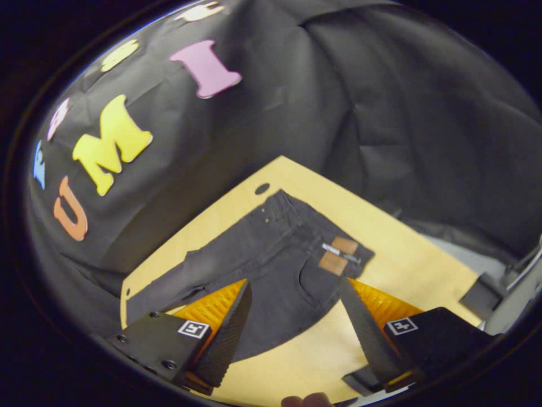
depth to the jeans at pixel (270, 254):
0.33 metres.
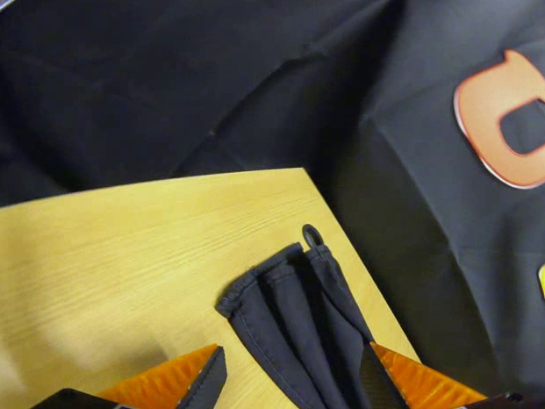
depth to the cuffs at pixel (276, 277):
0.29 metres.
